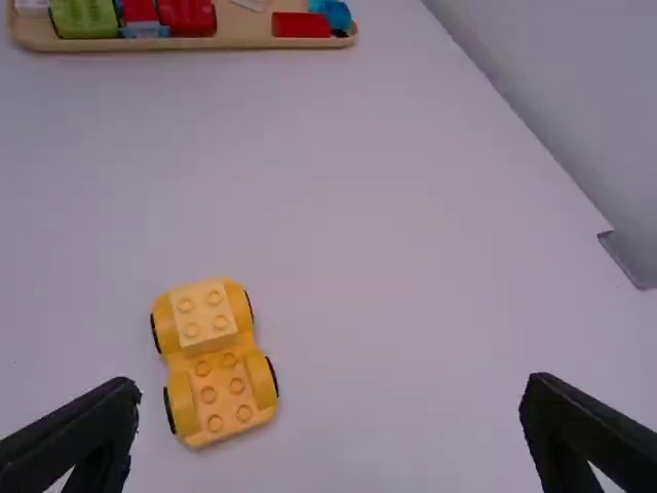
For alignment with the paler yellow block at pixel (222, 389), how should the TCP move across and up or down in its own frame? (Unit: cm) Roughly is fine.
left 6 centimetres and down 10 centimetres

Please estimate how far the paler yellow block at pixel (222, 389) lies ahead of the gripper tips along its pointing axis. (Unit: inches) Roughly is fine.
4 inches

